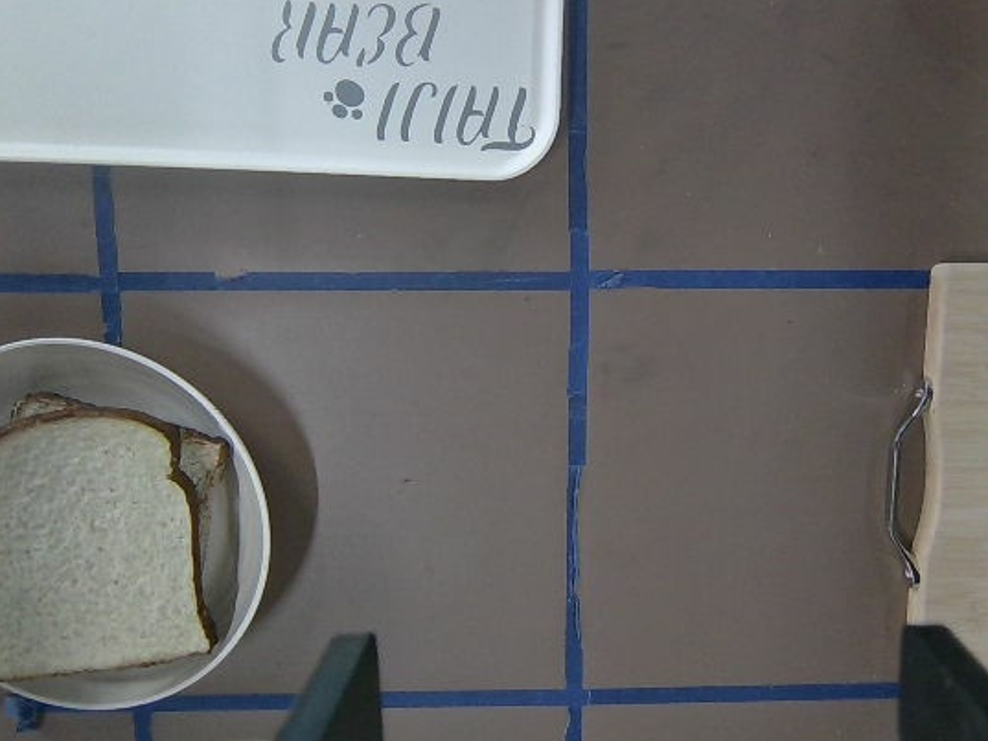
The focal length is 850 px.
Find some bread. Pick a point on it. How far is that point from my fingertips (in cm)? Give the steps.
Where the fingertips would meet: pixel (634, 654), depth ≈ 16.0 cm
Bread: pixel (91, 574), depth ≈ 41.6 cm
Forward = object depth − fingertip depth = 41.6 − 16.0 = 25.6 cm
Right of the fingertips ≈ -25.0 cm
Down from the fingertips ≈ 5.8 cm
Total distance = √(forward² + right² + down²) = √(25.6² + (-25.0)² + 5.8²) = 36.2 cm
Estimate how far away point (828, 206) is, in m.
0.449
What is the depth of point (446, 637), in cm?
47.7
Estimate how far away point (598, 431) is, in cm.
46.3
